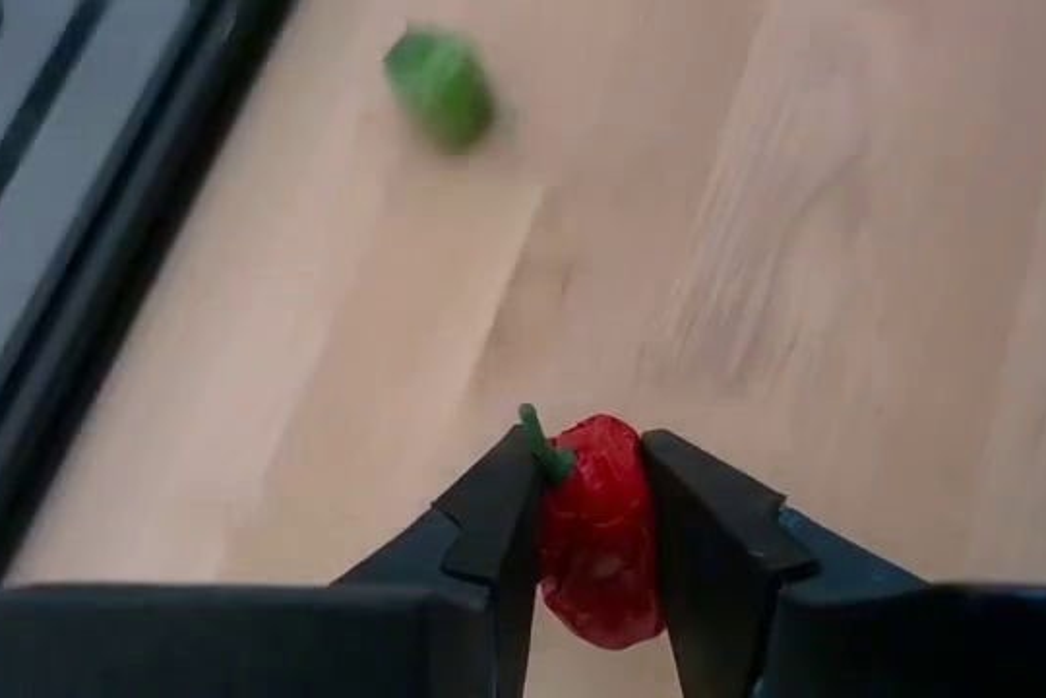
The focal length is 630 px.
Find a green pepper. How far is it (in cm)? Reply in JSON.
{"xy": [434, 68], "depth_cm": 18.1}
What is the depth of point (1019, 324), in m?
0.172
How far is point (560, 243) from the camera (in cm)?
19.0
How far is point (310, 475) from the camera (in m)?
0.183
